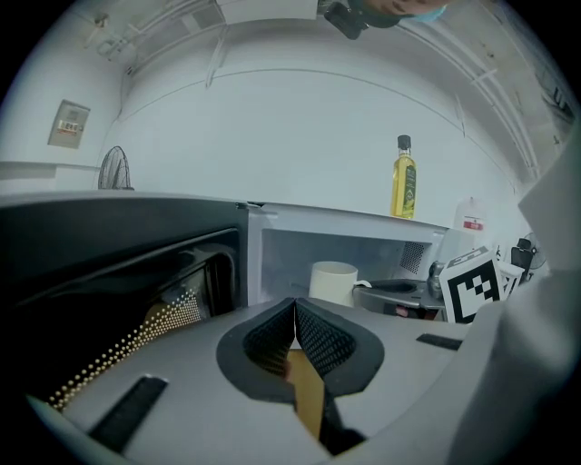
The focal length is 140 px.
- measured depth of the cup at pixel x=333, y=281: 7.4 inches
- measured depth of the point at x=250, y=288: 6.4 inches
- measured depth of the point at x=257, y=327: 2.5 inches
- measured depth of the point at x=235, y=212: 4.3 inches
- measured depth of the point at x=232, y=128: 20.5 inches
- measured depth of the point at x=207, y=144: 20.5 inches
- camera-to-point at x=374, y=321 distance: 2.4 inches
